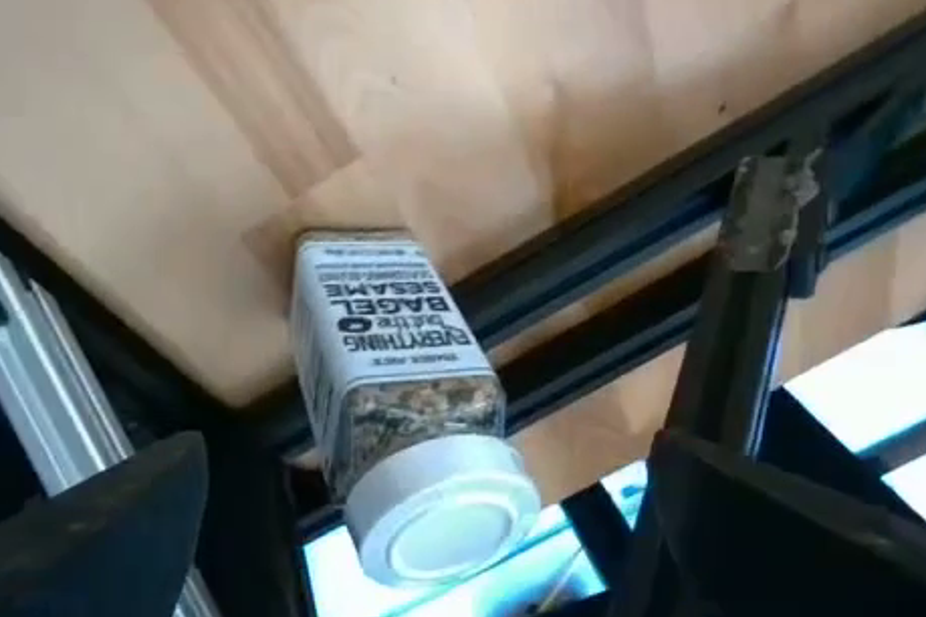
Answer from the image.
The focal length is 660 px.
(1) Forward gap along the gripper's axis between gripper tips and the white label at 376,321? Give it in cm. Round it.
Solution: 8 centimetres
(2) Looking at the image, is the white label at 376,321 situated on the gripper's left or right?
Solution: Left
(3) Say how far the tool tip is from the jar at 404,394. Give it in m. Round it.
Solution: 0.05 metres
